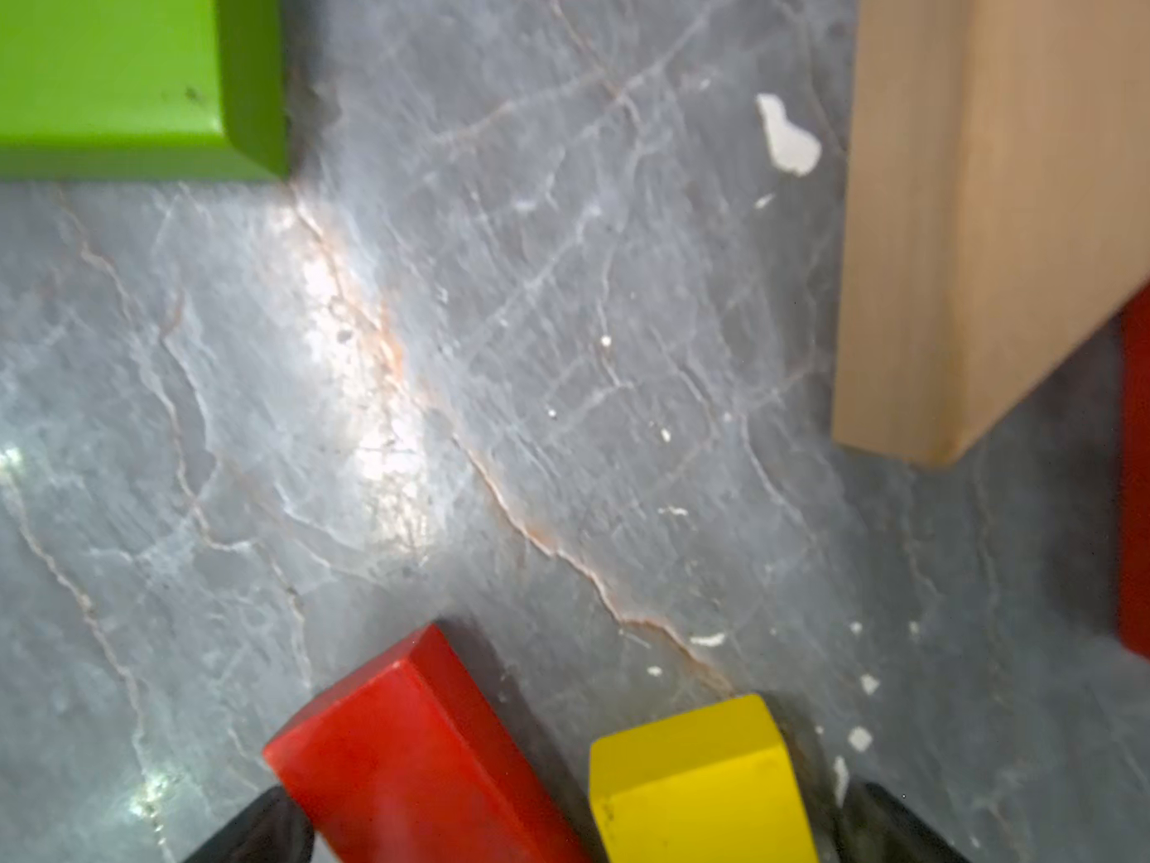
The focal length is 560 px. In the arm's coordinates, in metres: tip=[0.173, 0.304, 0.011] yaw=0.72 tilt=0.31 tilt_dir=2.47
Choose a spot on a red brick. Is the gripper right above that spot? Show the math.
Red brick: pixel (442, 809)
Spot straight below the gripper: (578, 812)
Offset right in the image ≈ -0.020 m
Offset up in the image ≈ 0.009 m
Image right, in the arm's axes = (cos(yaw), sin(yaw)) = (cos(0.72), sin(0.72)) = (0.752, 0.659)
Image up, in the arm's axes = (-sin(yaw), cos(yaw)) = (-0.659, 0.752)
Move = offset right × image right + offset up × image up = -0.020 × (0.752, 0.659) + 0.009 × (-0.659, 0.752) = (-0.021, -0.006) m
Target = tip + move = (0.173, 0.304) + (-0.021, -0.006) = (0.152, 0.298) m
Length of the move = √((-0.021)² + (-0.006)²) = 0.022 m
Lined up (within 0.02 m)? 0.022 ≥ 0.02, so no
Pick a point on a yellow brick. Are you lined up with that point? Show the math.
Yellow brick: pixel (716, 842)
Spot straight below the gripper: (578, 812)
Offset right in the image ≈ 0.021 m
Offset up in the image ≈ 0.006 m (measured in the arm's xy plane; from this camera angle, the point appears below the landing spot)
Image right, in the arm's axes = (cos(yaw), sin(yaw)) = (cos(0.72), sin(0.72)) = (0.752, 0.659)
Image up, in the arm's axes = (-sin(yaw), cos(yaw)) = (-0.659, 0.752)
Move = offset right × image right + offset up × image up = 0.021 × (0.752, 0.659) + 0.006 × (-0.659, 0.752) = (0.012, 0.018) m
Target = tip + move = (0.173, 0.304) + (0.012, 0.018) = (0.185, 0.322) m
Length of the move = √(0.012² + 0.018²) = 0.022 m
Lined up (within 0.02 m)? 0.022 ≥ 0.02, so no
